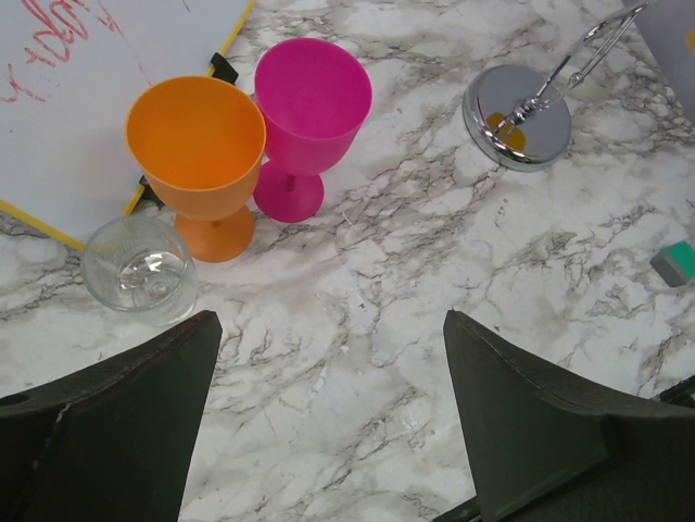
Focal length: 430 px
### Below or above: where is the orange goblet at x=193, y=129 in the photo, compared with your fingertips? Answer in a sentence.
In the photo, the orange goblet at x=193, y=129 is above the fingertips.

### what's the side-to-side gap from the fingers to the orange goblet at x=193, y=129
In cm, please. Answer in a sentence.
Seen from the wrist camera, the orange goblet is offset from the fingertips by 10.8 centimeters left.

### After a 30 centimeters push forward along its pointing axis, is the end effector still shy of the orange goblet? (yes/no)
No

